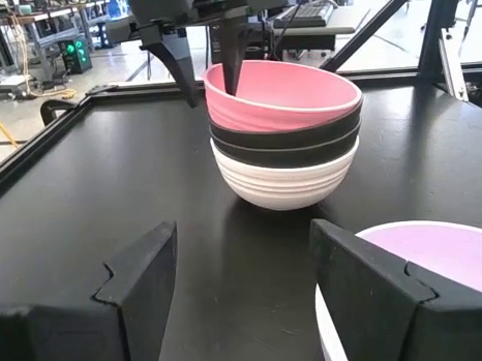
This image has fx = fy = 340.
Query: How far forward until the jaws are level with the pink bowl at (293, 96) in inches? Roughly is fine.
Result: Still 12 inches.
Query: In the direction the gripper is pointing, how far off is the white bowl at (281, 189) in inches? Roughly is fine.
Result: Still 8 inches.
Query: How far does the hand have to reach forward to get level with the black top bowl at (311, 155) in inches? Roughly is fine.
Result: Approximately 7 inches.
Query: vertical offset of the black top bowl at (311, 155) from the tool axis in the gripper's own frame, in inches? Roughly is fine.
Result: Go 1 inch down.
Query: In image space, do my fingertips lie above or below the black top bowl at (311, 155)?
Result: The fingertips appear below the black top bowl at (311, 155) in the image.
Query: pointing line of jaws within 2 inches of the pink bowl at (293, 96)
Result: no
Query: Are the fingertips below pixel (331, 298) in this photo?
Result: No.
